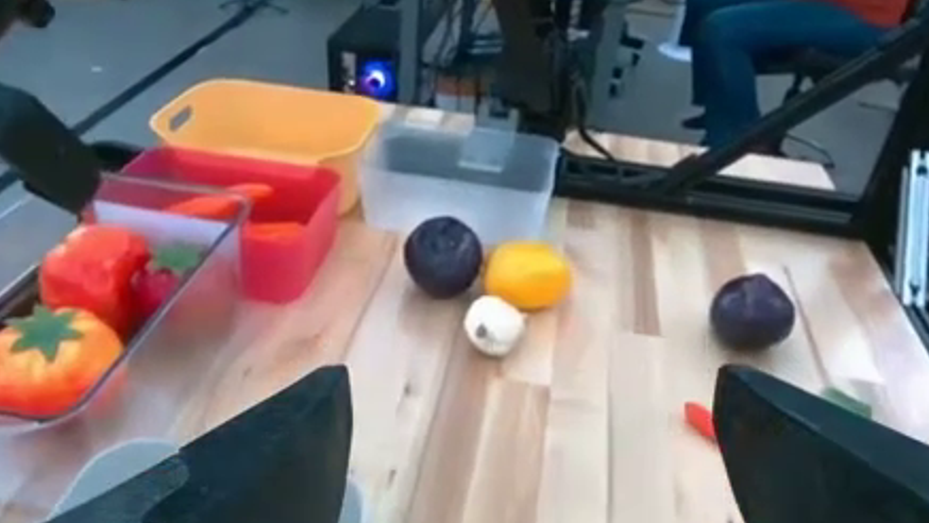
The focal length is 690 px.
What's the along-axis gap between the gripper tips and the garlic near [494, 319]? 385 mm or so.
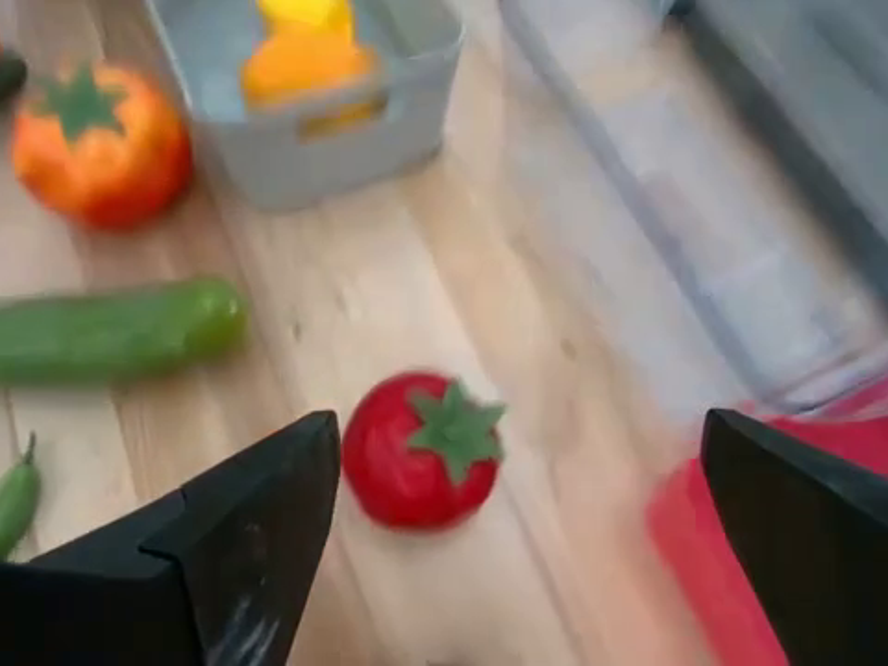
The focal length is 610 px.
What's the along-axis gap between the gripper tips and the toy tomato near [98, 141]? 198 mm or so.
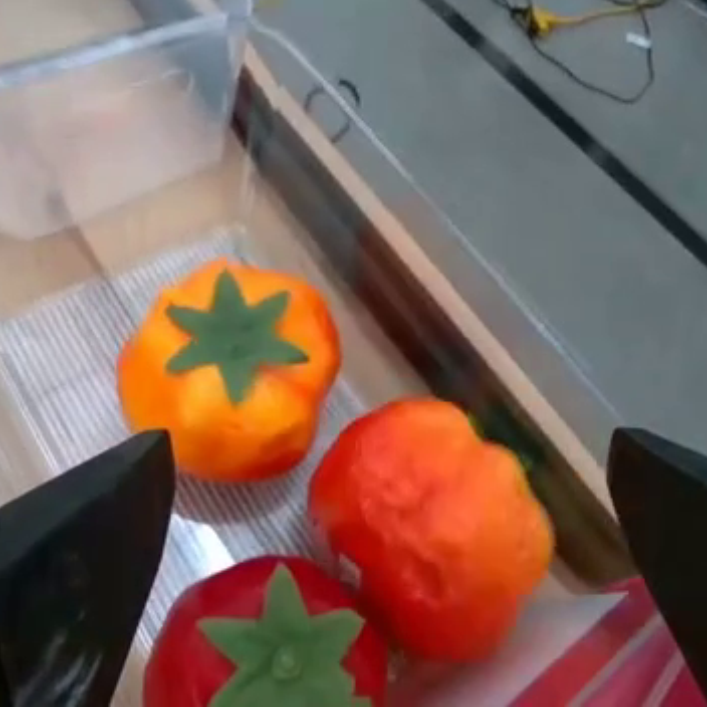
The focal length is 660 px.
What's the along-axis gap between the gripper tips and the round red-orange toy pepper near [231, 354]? 102 mm or so.
